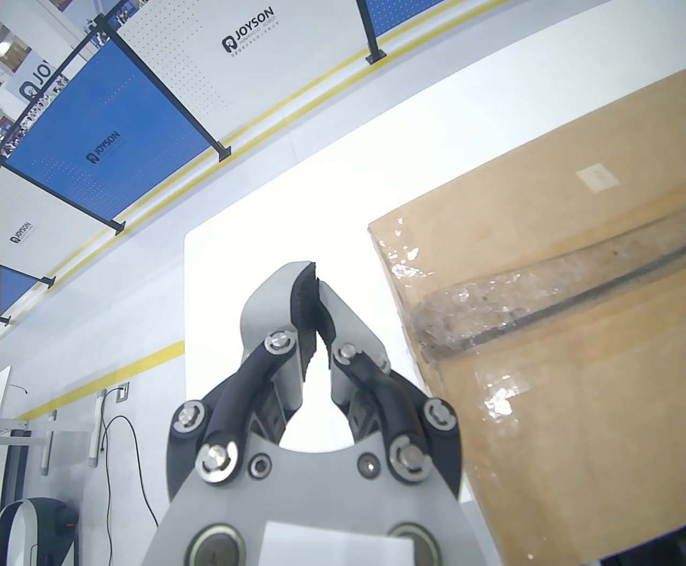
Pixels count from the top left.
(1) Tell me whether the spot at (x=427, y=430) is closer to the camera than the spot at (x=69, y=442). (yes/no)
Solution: Yes.
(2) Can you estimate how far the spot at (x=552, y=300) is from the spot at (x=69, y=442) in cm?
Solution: 284.3
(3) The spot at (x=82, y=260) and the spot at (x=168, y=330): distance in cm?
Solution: 209.8
